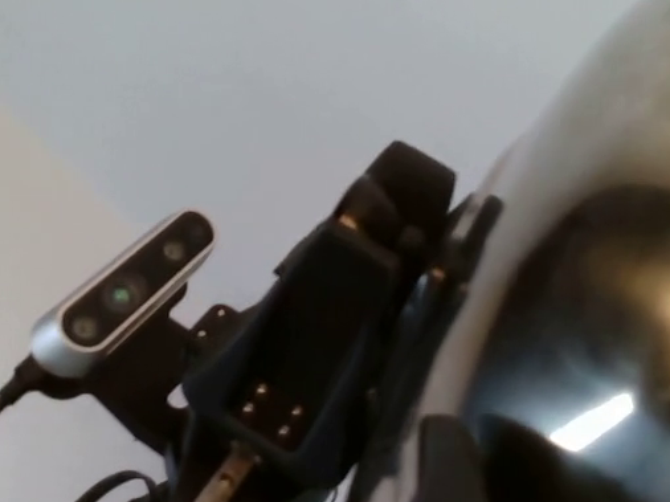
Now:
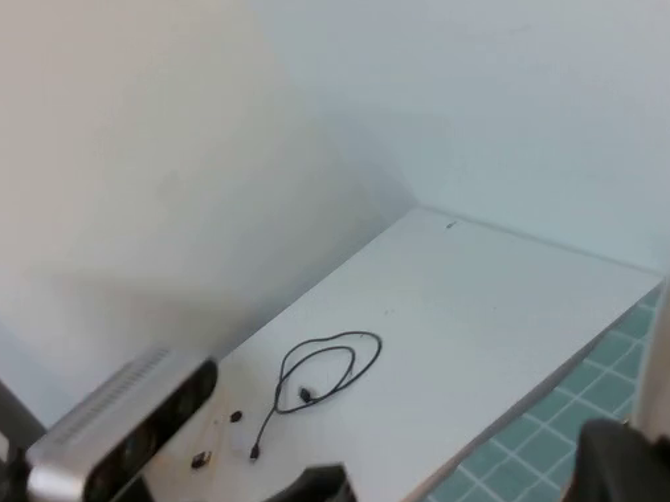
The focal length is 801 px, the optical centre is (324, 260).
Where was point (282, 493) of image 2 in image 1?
on the gripper
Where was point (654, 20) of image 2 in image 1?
[474, 115]
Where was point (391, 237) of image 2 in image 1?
hidden
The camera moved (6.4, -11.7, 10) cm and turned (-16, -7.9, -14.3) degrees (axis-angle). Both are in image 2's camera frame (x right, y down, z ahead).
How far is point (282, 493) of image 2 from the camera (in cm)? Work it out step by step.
Same point in image 1: it moves with the camera, so can't triangulate
Depth ~ 29.7 cm
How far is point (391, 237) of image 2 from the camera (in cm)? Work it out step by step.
Same point in image 1: hidden, so can't triangulate
Depth ~ 123.9 cm
